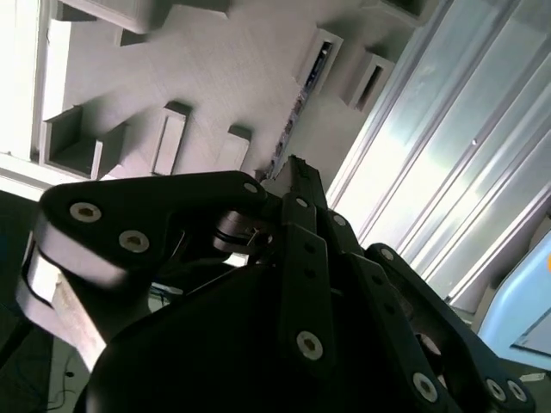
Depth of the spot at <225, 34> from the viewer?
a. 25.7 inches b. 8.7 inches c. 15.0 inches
b
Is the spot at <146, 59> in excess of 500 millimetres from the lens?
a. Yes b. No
b
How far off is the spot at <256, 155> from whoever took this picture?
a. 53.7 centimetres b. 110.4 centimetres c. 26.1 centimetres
c
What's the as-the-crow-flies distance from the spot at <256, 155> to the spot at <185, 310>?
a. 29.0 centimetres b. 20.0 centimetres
b
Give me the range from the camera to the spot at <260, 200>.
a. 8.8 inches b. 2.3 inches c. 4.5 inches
c
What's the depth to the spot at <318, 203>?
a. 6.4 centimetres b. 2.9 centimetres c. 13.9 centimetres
c
